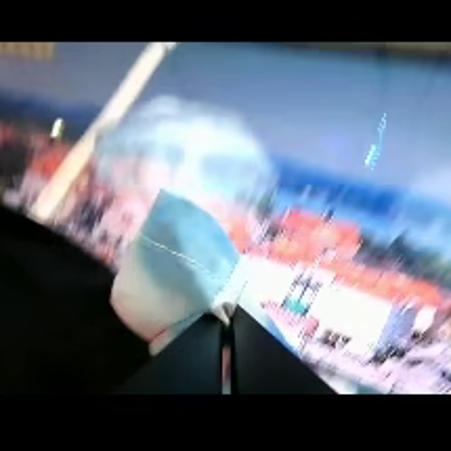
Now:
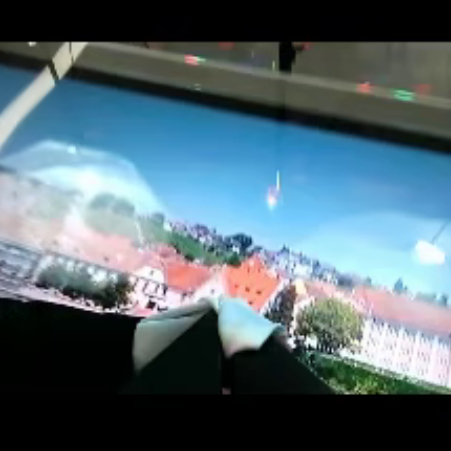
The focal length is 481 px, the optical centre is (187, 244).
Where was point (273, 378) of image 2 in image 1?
on the gripper
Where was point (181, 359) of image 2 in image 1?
on the gripper
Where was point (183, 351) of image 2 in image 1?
on the gripper
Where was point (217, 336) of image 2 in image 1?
on the gripper
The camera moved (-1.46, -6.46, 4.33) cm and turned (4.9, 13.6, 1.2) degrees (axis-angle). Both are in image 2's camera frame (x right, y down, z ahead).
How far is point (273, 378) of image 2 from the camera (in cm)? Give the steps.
Same point in image 1: it moves with the camera, so can't triangulate
Depth by eye ≈ 11.0 cm
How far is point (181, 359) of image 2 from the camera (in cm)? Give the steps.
Same point in image 1: it moves with the camera, so can't triangulate
Depth by eye ≈ 11.9 cm
